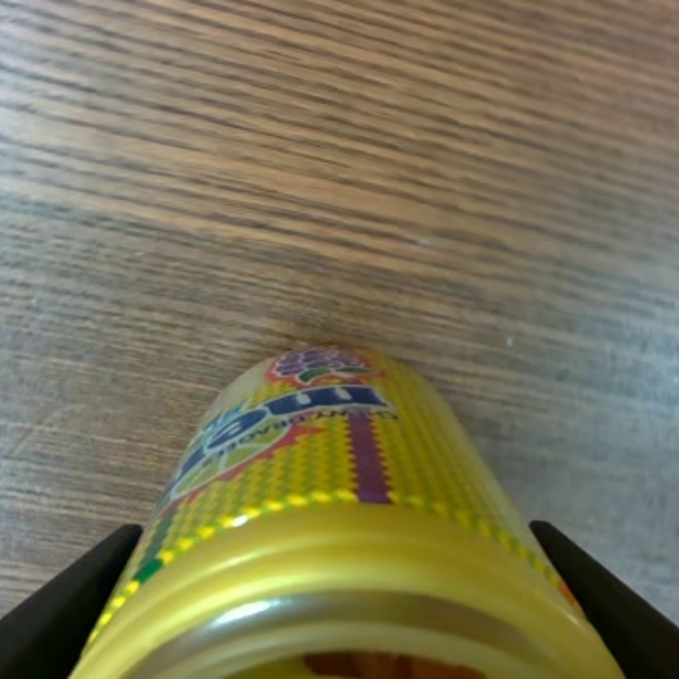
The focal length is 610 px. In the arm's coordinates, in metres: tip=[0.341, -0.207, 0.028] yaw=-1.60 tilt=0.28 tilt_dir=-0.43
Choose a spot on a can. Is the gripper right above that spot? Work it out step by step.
Can: at (340, 559)
Where the gripper would land: (314, 461)
Gap right in the image ≈ -0.004 m
Gap up in the image ≈ 0.021 m (as if seen from straight overhead; perspective puts the point's pixel below the landing spot)
Image right, in the arm's axes = (cos(yaw), sin(yaw)) = (cos(-1.60), sin(-1.60)) = (-0.029, -1.000)
Image up, in the arm's axes = (-sin(yaw), cos(yaw)) = (1.000, -0.029)
Move = gap right × image right + gap up × image up = -0.004 × (-0.029, -1.000) + 0.021 × (1.000, -0.029) = (0.021, 0.003) m
Target = tip + move = (0.341, -0.207) + (0.021, 0.003) = (0.362, -0.204) m
Length of the move = √(0.021² + 0.003²) = 0.021 m
Lined up (within 0.02 m)? 0.021 ≥ 0.02, so no
